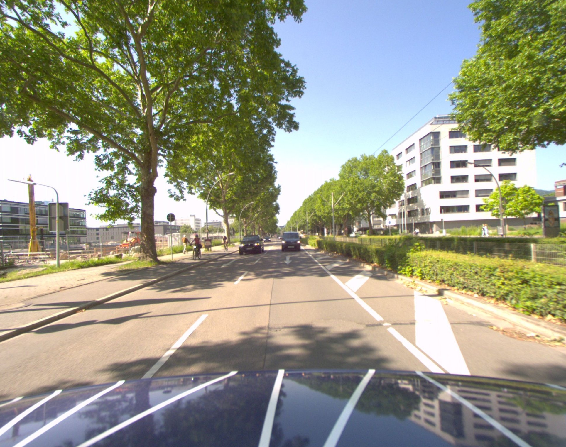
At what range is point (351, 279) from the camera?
9.79 meters

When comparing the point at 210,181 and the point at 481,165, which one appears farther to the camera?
the point at 481,165

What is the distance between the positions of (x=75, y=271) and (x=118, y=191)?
4645mm

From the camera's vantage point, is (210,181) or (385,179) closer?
(210,181)

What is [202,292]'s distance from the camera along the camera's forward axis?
326 inches

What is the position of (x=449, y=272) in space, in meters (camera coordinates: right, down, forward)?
(4.01, 1.19, 6.43)

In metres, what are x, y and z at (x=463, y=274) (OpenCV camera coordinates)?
(3.98, 1.14, 5.86)

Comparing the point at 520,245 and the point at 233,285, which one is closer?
the point at 233,285

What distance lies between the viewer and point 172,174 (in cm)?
2314

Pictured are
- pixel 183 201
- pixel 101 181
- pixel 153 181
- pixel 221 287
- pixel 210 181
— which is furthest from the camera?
pixel 210 181

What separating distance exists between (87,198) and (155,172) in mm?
3575

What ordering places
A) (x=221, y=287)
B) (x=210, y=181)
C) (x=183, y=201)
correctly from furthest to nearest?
(x=210, y=181)
(x=183, y=201)
(x=221, y=287)

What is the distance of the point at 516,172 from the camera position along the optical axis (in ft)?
194

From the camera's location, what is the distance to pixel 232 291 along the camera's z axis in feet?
26.6

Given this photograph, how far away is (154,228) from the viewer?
15.7m

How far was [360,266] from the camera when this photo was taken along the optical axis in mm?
12968

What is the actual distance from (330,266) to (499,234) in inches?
972

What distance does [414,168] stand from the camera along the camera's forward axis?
67.3 m

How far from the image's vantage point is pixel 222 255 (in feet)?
77.5

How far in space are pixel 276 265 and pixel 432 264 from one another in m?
8.66

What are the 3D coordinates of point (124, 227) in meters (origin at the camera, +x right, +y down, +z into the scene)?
(-9.31, 0.27, 15.68)

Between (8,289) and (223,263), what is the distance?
1005cm

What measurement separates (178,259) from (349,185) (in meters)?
50.9
